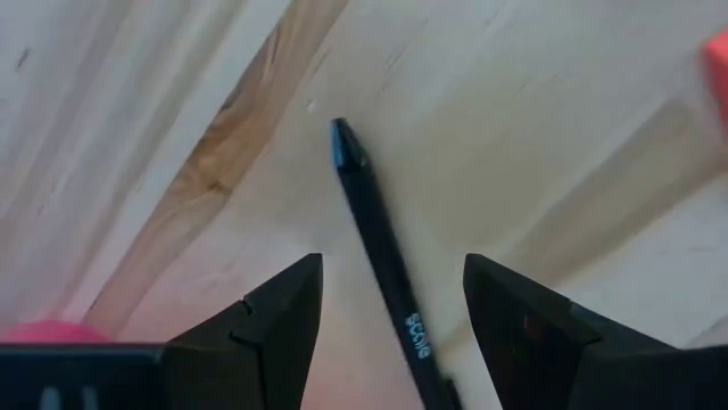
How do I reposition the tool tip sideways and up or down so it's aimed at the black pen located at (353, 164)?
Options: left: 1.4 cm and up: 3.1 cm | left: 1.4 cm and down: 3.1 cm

left: 1.4 cm and up: 3.1 cm

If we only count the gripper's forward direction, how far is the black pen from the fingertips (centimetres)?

0.6 cm.

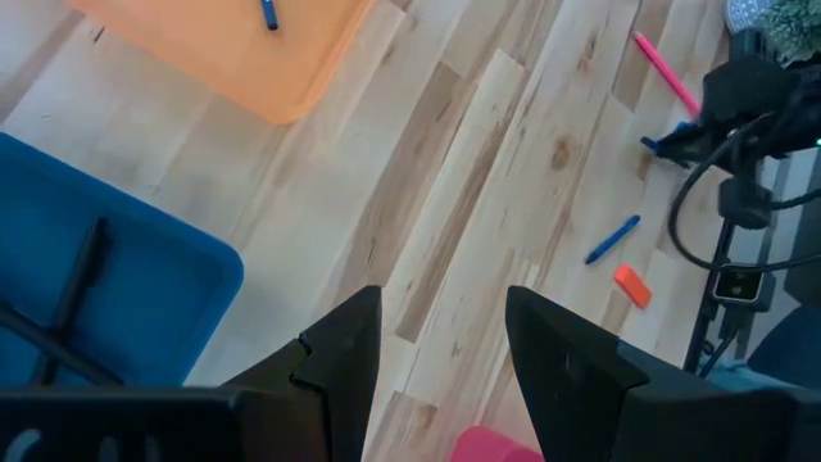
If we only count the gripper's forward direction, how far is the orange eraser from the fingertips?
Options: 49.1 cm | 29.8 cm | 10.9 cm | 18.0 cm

29.8 cm

